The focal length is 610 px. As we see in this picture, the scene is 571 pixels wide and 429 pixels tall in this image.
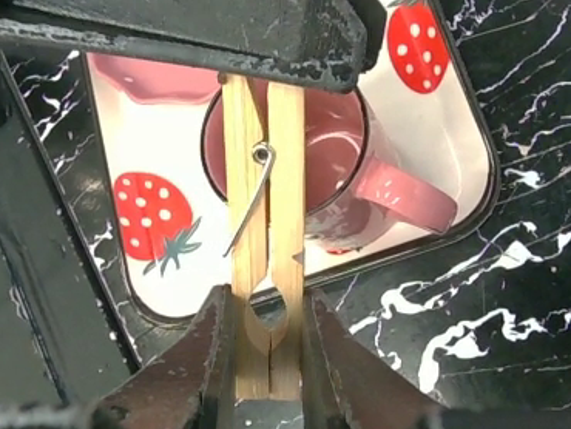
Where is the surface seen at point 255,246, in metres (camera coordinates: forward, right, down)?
(0.134, -0.007, 0.007)

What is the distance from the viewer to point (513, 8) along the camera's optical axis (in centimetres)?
39.1

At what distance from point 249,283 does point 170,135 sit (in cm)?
33.7

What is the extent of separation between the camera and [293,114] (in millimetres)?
122

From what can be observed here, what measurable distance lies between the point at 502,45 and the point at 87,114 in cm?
31.9

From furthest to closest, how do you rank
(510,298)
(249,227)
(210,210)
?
1. (210,210)
2. (510,298)
3. (249,227)

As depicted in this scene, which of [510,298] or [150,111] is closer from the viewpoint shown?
[510,298]

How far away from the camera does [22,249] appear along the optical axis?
0.484 metres

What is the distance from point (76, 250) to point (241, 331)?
0.366 meters

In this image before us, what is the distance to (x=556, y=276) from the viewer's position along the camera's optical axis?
1.155 feet

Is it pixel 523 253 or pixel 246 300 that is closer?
pixel 246 300

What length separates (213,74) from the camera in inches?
17.40

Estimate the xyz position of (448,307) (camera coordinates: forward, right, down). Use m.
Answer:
(0.369, 0.099, 0.057)

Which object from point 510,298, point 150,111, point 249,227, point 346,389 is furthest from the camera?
point 150,111

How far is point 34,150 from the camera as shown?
0.503 metres

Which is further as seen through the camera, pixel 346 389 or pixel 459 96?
pixel 459 96

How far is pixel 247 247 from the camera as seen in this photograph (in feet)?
0.438

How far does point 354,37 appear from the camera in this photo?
107 mm

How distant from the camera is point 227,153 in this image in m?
0.128

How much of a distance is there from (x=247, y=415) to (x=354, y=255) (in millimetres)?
129

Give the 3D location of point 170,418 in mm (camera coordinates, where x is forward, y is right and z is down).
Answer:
(72, -14, 25)

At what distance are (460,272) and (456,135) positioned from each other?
86mm

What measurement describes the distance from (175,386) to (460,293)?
30.9 centimetres
